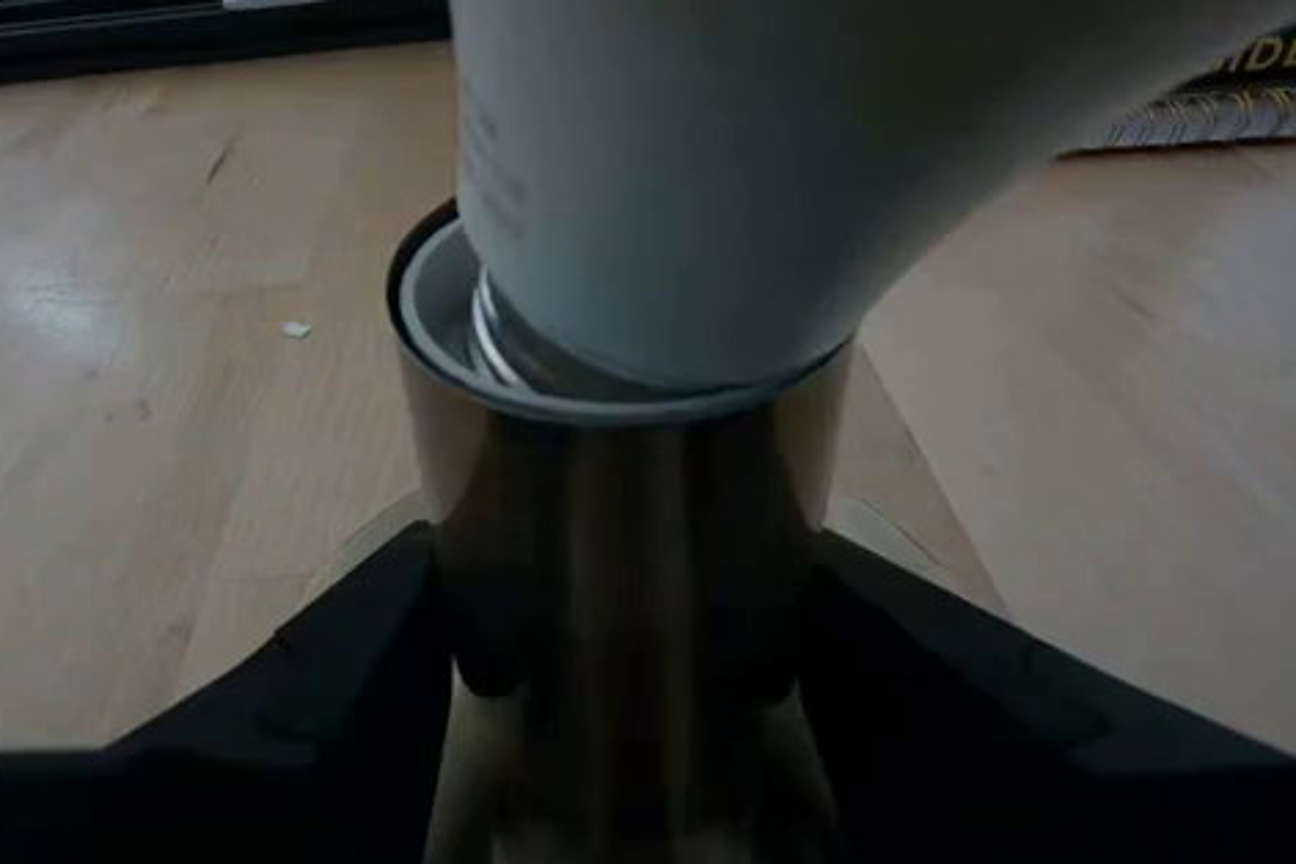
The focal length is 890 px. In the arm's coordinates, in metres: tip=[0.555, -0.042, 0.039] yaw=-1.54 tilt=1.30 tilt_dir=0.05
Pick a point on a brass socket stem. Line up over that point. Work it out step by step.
Brass socket stem: at (614, 592)
Spot straight below the gripper: (623, 721)
Gap right in the picture ≈ -0.002 m
Gap up in the picture ≈ -0.026 m, ignoring height (the point only appears above the landing spot because of the viewpoint)
Picture right, in the arm's axes = (cos(yaw), sin(yaw)) = (cos(-1.54), sin(-1.54)) = (0.031, -1.000)
Picture up, in the arm's axes = (-sin(yaw), cos(yaw)) = (1.000, 0.031)
Move = gap right × picture right + gap up × picture up = -0.002 × (0.031, -1.000) + (-0.026) × (1.000, 0.031) = (-0.026, 0.001) m
Goal = tip + move = (0.555, -0.042) + (-0.026, 0.001) = (0.529, -0.041) m
Length of the move = √((-0.026)² + 0.001²) = 0.026 m
Lined up before moving (within 0.02 m)? 0.026 ≥ 0.02, so no
